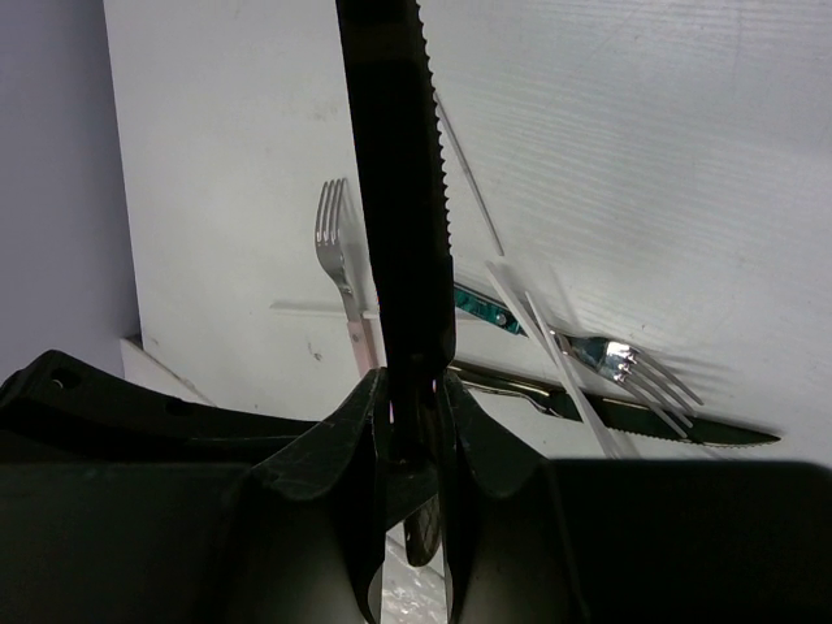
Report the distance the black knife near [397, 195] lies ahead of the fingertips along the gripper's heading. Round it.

Close to 0.02 meters.

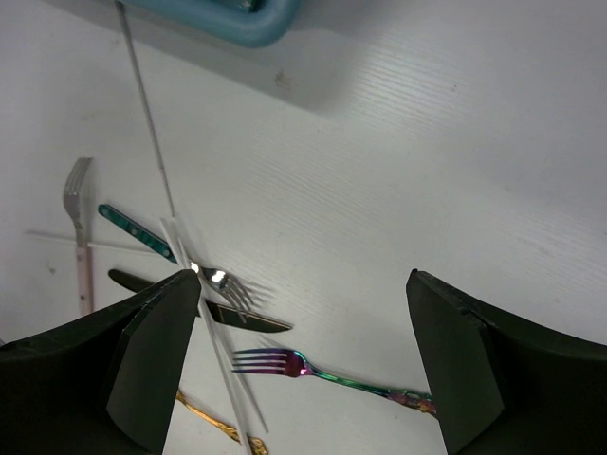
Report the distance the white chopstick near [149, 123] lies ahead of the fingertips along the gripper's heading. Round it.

Close to 0.24 meters.

